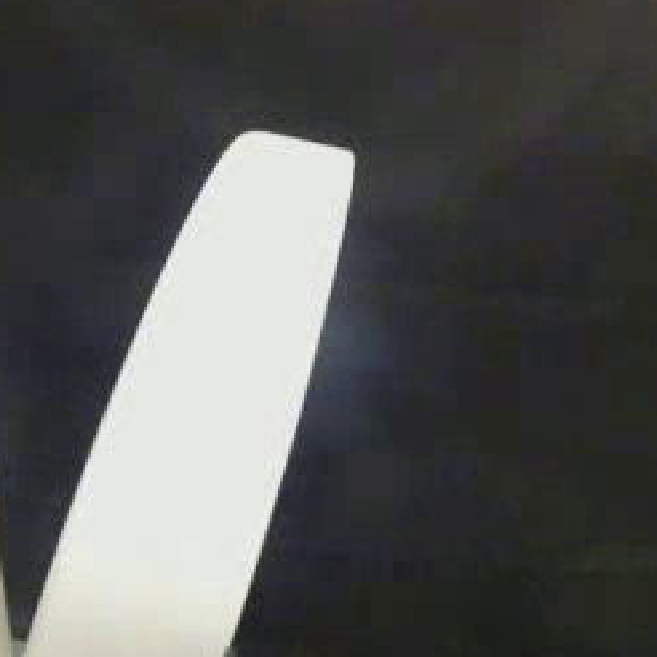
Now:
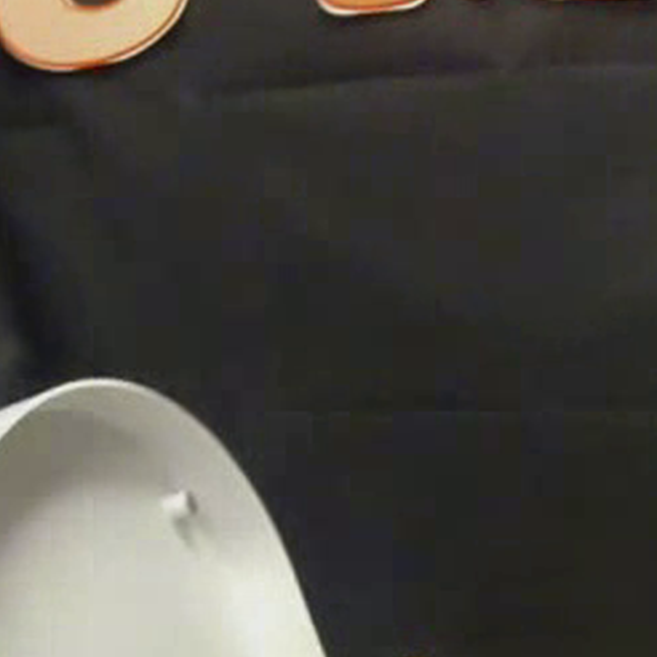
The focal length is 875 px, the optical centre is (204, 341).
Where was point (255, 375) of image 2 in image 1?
[31, 221]
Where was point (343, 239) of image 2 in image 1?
[141, 91]
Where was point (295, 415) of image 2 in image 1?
[67, 265]
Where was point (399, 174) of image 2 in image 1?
[209, 34]
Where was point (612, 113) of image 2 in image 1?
[437, 3]
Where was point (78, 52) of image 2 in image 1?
out of view
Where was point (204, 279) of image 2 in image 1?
out of view
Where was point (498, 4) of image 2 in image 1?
out of view
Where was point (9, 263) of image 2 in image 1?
out of view
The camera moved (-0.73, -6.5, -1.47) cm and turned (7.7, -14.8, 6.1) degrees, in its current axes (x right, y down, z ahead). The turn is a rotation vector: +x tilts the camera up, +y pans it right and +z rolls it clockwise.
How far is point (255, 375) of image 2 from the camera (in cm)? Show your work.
Match in image 1: (31, 221)
Lens distortion: too large to triangulate
Estimated depth ≈ 109.9 cm
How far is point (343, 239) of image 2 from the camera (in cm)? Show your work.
Match in image 1: (141, 91)
Lens distortion: too large to triangulate
Estimated depth ≈ 102.4 cm
